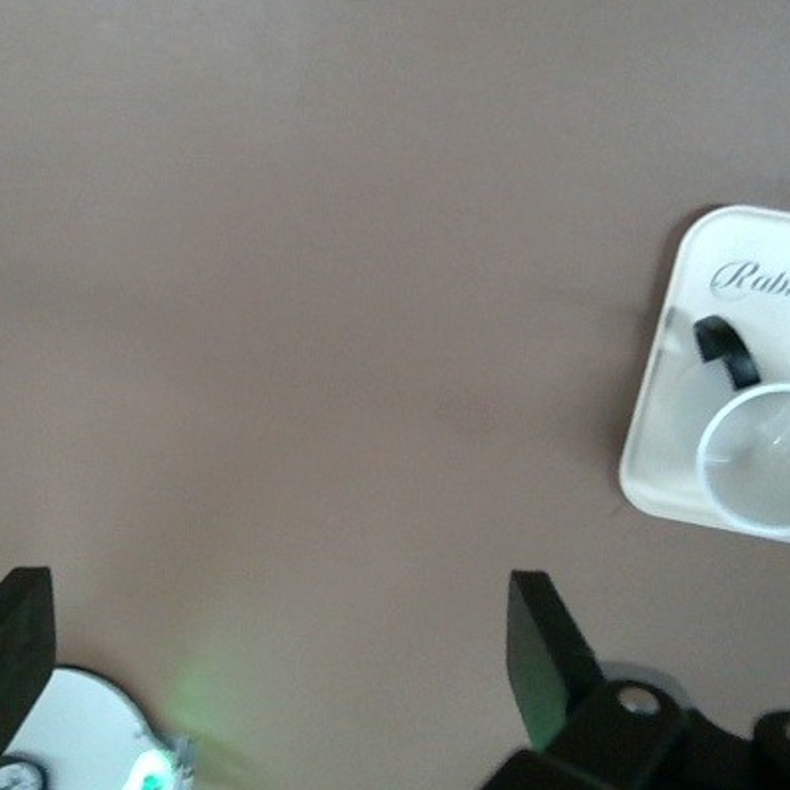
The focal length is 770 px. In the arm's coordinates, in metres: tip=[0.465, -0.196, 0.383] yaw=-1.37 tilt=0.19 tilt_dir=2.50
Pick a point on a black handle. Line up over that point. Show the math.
Black handle: at (723, 343)
Where the gripper would land: (392, 291)
Gap right in the image ≈ 0.200 m
Gap up in the image ≈ -0.017 m
Image right, in the arm's axes = (cos(yaw), sin(yaw)) = (cos(-1.37), sin(-1.37)) = (0.199, -0.980)
Image up, in the arm's axes = (-sin(yaw), cos(yaw)) = (0.980, 0.199)
Move = gap right · image right + gap up · image up = 0.200 · (0.199, -0.980) + (-0.017) · (0.980, 0.199) = (0.023, -0.199) m
New position = tip + move = (0.465, -0.196) + (0.023, -0.199) = (0.488, -0.395) m
Length of the move = √(0.023² + (-0.199)²) = 0.200 m
Lined up already (within 0.02 m)? 0.200 ≥ 0.02, so no
